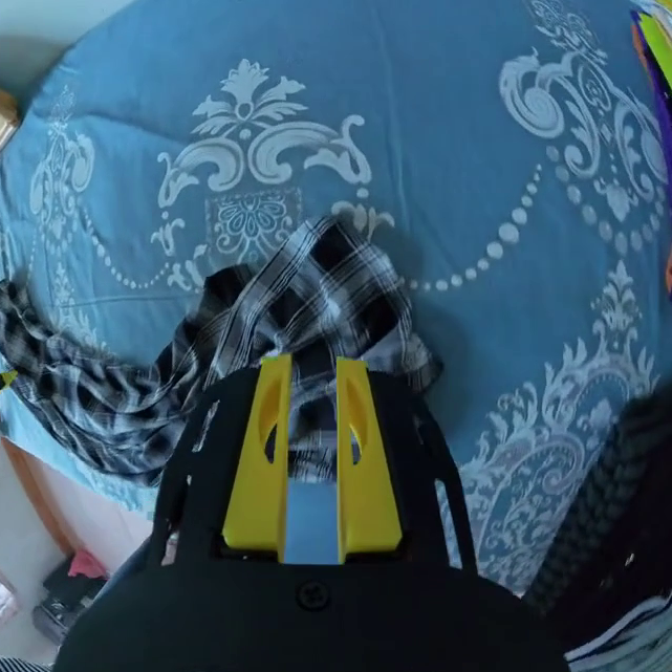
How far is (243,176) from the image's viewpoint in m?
0.236

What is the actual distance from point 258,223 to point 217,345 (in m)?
0.115

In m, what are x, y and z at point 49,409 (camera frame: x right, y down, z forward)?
(-0.483, 0.110, 0.336)

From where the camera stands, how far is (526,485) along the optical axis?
237 millimetres

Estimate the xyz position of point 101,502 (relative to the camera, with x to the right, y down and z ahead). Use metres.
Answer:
(-1.501, 1.035, 1.296)

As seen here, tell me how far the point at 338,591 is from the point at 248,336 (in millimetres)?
222

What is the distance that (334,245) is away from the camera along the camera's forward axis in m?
0.217

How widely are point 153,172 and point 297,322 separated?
0.231 m

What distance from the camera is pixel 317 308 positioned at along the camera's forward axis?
0.742 ft

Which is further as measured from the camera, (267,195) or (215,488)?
(267,195)

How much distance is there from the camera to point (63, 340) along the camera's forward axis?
323 millimetres

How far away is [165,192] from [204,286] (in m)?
0.119

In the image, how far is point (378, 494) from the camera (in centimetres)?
6.6

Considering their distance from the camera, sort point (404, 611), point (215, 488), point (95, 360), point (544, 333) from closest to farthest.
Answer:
point (404, 611)
point (215, 488)
point (544, 333)
point (95, 360)

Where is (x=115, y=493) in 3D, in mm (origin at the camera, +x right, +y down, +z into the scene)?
(-377, 262, 366)

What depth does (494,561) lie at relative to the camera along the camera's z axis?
25.8 cm

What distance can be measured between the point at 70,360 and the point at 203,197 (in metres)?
0.322

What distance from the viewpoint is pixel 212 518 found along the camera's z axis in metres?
0.055

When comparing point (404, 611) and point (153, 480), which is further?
point (153, 480)

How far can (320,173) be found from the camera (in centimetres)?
22.5

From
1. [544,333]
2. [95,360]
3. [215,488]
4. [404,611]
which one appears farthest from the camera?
[95,360]

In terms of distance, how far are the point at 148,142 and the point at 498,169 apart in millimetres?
339

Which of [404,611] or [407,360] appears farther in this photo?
[407,360]
